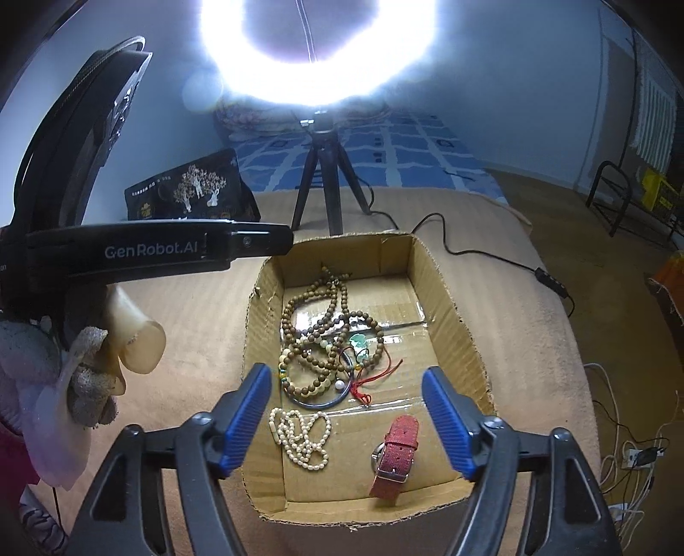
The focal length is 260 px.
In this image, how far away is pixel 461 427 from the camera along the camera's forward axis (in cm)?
7.5

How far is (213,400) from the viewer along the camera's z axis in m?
0.23

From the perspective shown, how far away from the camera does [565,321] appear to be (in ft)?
0.86

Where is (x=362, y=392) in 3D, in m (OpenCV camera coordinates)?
(0.017, 0.087, 0.229)

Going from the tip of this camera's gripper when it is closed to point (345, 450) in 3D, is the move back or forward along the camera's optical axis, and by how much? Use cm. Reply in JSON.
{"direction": "forward", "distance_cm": 6.4}

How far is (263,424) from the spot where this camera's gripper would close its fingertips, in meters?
0.11

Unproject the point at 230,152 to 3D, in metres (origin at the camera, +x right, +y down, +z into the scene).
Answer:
(-0.169, -0.214, 0.321)

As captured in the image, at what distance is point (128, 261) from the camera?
60 mm

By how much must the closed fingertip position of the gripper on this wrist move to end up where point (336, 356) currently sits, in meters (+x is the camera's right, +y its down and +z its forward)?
(-0.008, 0.018, 0.112)

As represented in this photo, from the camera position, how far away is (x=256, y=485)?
0.457ft

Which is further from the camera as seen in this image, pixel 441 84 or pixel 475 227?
pixel 441 84

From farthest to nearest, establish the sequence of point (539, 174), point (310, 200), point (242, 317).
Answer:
point (539, 174) > point (310, 200) > point (242, 317)

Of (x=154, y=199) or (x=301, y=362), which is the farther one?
(x=154, y=199)

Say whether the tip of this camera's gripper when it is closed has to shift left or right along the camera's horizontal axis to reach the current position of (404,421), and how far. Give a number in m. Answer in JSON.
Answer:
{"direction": "right", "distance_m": 0.041}

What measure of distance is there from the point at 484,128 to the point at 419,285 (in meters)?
1.55

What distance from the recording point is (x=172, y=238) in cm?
7.0

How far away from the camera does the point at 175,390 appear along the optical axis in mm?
240

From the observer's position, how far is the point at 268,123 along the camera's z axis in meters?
0.88

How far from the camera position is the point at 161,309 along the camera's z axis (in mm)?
324

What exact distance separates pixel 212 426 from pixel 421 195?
49.2cm

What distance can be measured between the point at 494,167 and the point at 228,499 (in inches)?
75.32

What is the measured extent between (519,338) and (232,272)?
38.9cm

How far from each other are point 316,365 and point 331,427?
0.204 feet

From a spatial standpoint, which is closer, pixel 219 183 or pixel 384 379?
pixel 384 379

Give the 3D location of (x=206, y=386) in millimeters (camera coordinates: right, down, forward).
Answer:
(-148, 96, 244)

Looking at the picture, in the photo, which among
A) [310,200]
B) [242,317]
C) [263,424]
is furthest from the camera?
[310,200]

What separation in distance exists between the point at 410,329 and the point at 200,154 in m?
1.07
